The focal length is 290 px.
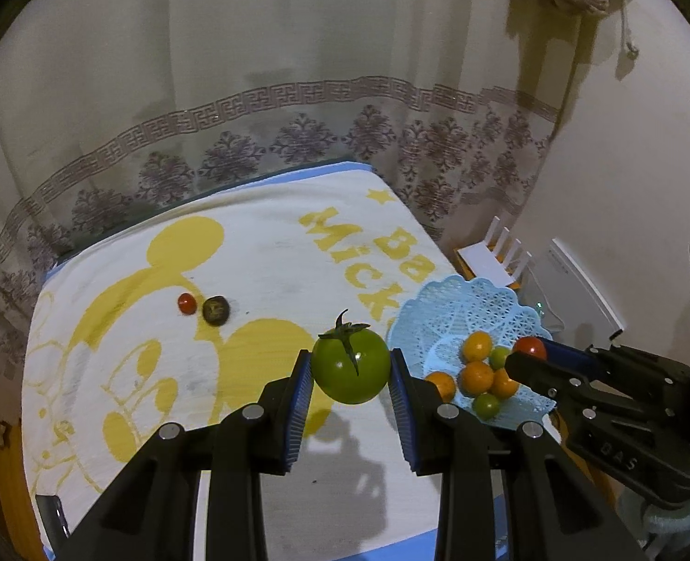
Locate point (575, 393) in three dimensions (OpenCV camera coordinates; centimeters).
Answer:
(10.7, 5.2, 9.1)

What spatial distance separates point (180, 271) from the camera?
394 millimetres

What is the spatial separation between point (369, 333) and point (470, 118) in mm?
614

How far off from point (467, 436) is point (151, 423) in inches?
14.21

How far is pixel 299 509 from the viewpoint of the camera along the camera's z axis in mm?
220

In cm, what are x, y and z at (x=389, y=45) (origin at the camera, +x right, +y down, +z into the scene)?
(8.7, -47.5, 42.4)

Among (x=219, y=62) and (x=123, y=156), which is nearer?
(x=219, y=62)

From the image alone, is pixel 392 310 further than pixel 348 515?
Yes

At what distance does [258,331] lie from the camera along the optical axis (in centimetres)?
34.4

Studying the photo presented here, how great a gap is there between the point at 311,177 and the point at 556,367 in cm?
52.1

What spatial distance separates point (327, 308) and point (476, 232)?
36.01 inches

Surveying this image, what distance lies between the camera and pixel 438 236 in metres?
0.806

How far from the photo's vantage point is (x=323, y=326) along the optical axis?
34.8 centimetres

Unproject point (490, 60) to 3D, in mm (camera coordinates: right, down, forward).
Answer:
(369, -568, 497)

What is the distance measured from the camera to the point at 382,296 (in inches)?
14.74

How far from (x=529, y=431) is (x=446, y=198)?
714 mm

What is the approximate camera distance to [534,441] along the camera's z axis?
5.6cm

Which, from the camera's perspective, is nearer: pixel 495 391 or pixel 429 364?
pixel 495 391

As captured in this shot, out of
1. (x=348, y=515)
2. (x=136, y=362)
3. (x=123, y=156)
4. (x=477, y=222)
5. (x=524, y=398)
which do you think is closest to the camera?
(x=348, y=515)

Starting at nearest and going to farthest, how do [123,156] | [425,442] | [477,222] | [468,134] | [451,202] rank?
[425,442], [123,156], [468,134], [451,202], [477,222]

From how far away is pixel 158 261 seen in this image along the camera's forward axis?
40.5cm

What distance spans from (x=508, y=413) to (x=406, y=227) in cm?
31.7

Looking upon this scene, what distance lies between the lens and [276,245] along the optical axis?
423mm
